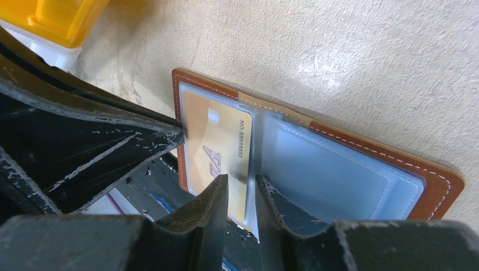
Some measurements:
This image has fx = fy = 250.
To fix the centring error on the brown card holder at pixel 443,180, should the camera be rotated right or left?
Answer: Right
For the part of the brown card holder at pixel 443,180 to be deleted by the crop, which half of the frame should be trimmed off, left or right?
Answer: Right
